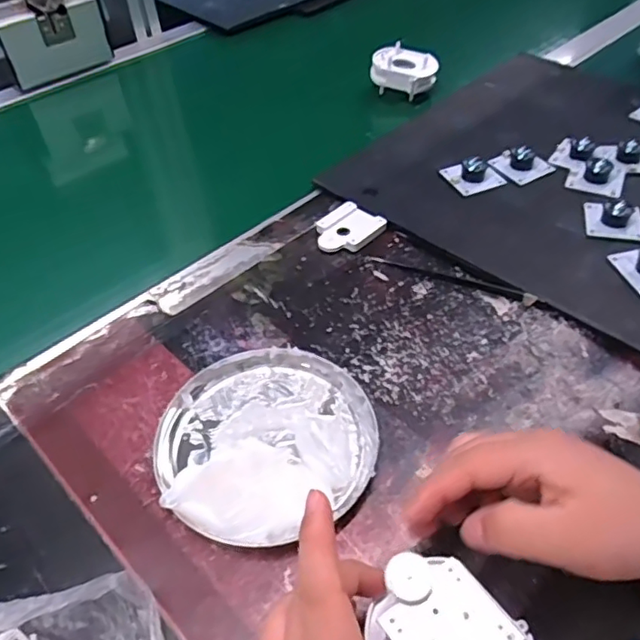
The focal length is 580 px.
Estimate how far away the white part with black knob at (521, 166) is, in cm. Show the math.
Edges: (487, 161), (555, 169)
Actual size ≈ 6.2 cm
Size in pixels = √((555 − 487)² + (169 − 161)²) = 68 px
Distance from the camera = focal length × actual size / size in pixels = 580 × 6.2 / 68 = 52.9 cm
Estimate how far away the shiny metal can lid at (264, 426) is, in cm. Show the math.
Edges: (153, 444), (380, 444)
Actual size ≈ 13.3 cm
Size in pixels = 380 − 153 = 227 px
Distance from the camera = focal length × actual size / size in pixels = 580 × 13.3 / 227 = 34.0 cm
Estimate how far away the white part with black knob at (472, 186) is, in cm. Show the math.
Edges: (438, 170), (506, 183)
Actual size ≈ 6.1 cm
Size in pixels = √((506 − 438)² + (183 − 170)²) = 69 px
Distance from the camera = focal length × actual size / size in pixels = 580 × 6.1 / 69 = 51.3 cm
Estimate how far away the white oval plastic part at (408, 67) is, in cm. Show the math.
Edges: (369, 70), (439, 70)
Actual size ≈ 7.7 cm
Size in pixels = 439 − 369 = 70 px
Distance from the camera = focal length × actual size / size in pixels = 580 × 7.7 / 70 = 63.8 cm
